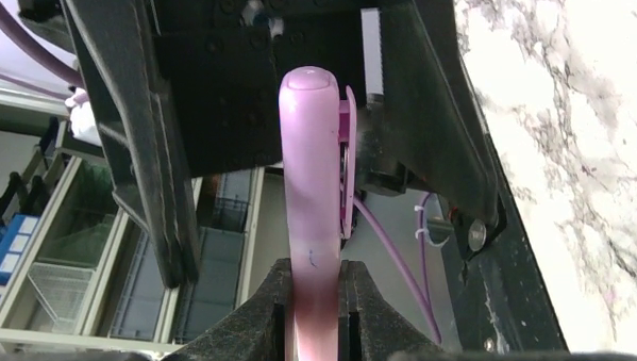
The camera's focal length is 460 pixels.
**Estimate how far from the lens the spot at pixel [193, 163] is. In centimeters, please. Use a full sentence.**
The distance from the camera to the spot at pixel [193, 163] is 16.7 centimeters.

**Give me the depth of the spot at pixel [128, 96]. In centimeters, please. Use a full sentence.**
The camera sees the spot at pixel [128, 96] at a depth of 11.1 centimeters.

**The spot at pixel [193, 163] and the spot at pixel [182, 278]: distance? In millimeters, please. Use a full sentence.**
The distance from the spot at pixel [193, 163] to the spot at pixel [182, 278] is 76 millimeters.

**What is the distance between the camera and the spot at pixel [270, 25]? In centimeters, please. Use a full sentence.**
From the lens, the spot at pixel [270, 25] is about 16.0 centimeters away.

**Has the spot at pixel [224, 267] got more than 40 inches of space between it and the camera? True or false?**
True.

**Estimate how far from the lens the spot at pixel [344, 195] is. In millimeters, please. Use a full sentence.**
From the viewpoint of this photo, the spot at pixel [344, 195] is 128 millimeters away.

